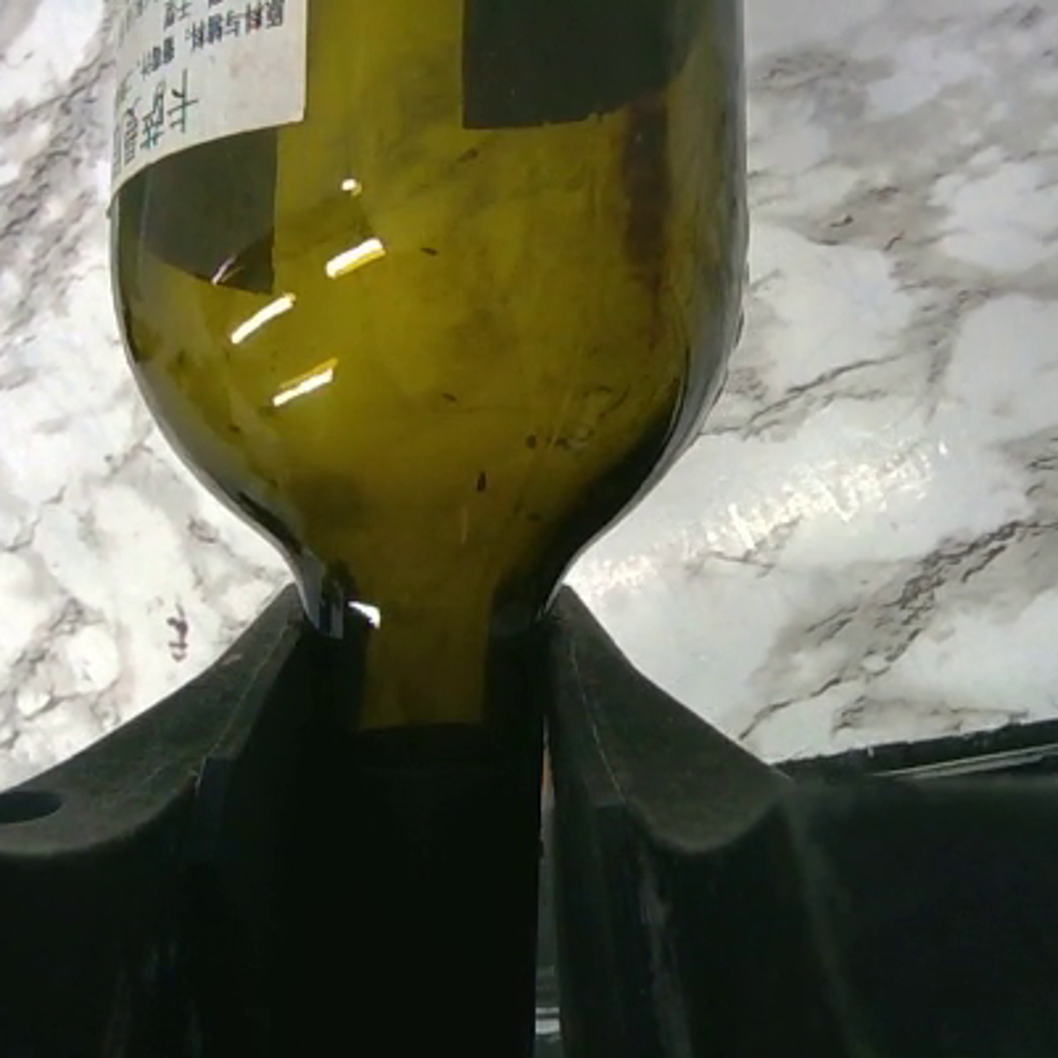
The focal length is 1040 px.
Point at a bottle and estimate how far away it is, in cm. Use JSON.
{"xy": [434, 220], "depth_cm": 9.8}
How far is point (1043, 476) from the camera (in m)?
0.235
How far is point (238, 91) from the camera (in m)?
0.100
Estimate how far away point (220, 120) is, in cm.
10.1
